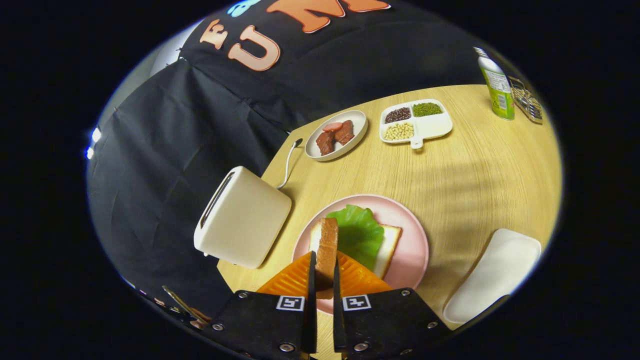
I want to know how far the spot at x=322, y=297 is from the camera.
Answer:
Somewhere near 103 mm.
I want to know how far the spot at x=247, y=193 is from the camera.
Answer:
Somewhere near 297 mm.
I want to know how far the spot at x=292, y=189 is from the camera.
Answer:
Somewhere near 447 mm.
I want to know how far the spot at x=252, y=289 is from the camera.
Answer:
Somewhere near 293 mm.
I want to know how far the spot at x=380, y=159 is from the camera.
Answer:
Somewhere near 310 mm.
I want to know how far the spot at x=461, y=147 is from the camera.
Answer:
Somewhere near 199 mm.
